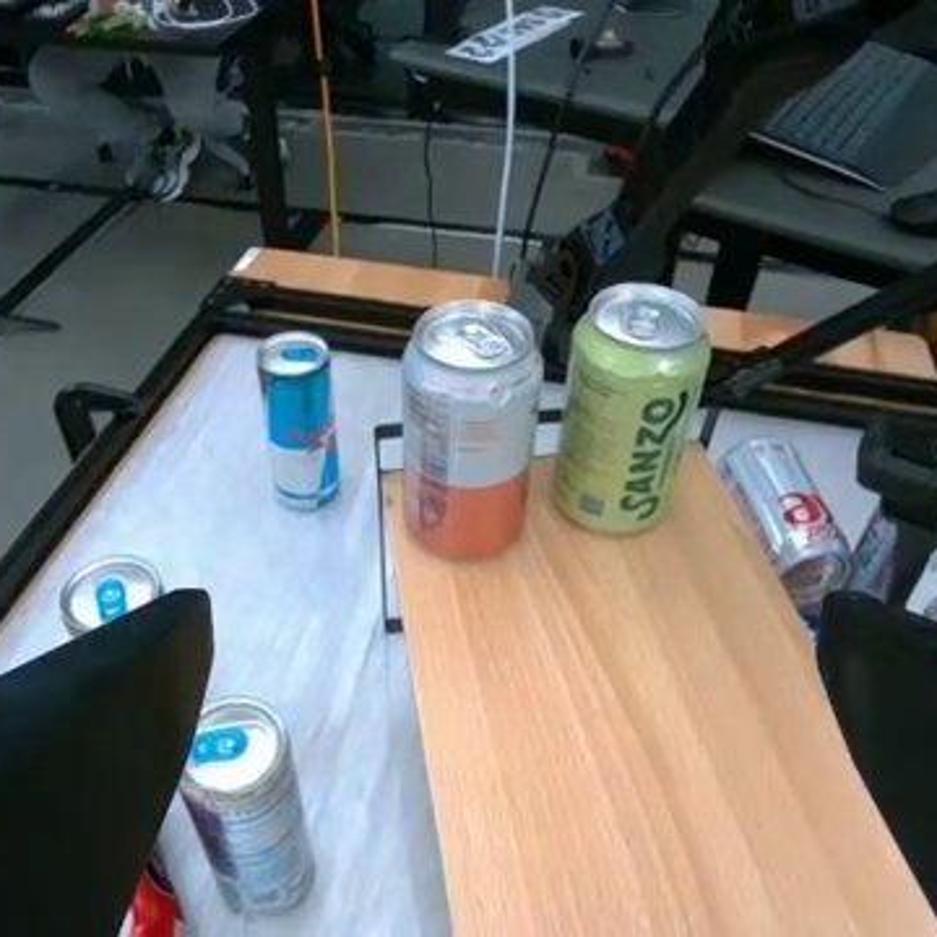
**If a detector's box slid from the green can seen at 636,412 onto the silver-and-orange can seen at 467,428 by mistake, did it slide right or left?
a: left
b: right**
a: left

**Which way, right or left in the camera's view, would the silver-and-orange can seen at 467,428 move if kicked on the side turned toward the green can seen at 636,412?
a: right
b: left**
b: left

